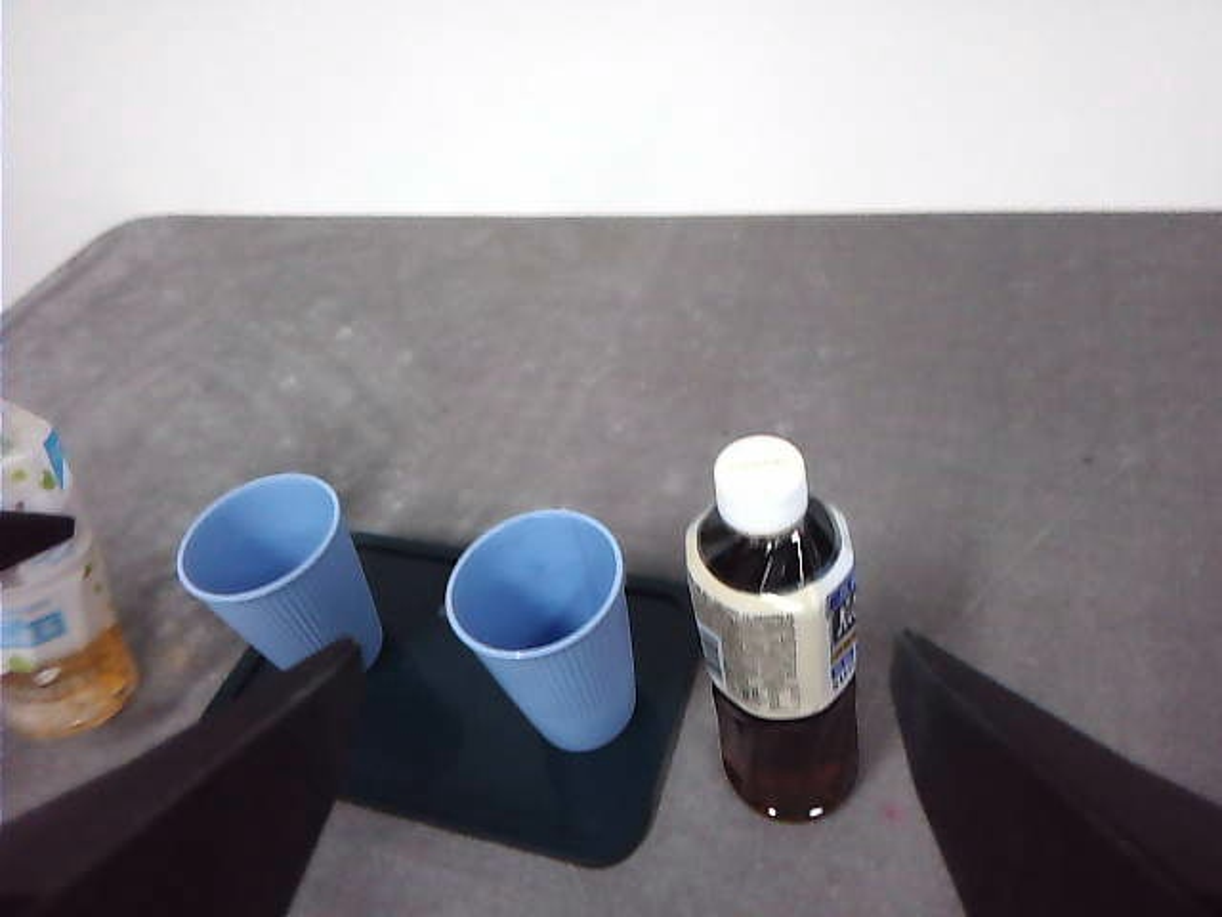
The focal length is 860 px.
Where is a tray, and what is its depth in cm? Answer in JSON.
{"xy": [447, 755], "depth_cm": 45.3}
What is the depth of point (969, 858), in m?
0.10
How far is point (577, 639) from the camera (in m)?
0.37
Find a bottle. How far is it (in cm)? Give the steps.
Position in the image: (770, 553)
Opposite edges: (699, 634), (853, 622)
Apparent size = sqrt((853 - 699)**2 + (634 - 622)**2) = 154 px
True size ~ 5.7 cm
Depth = focal length * true size / apparent size = 860 * 5.7 / 154 = 31.8 cm
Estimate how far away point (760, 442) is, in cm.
29.4
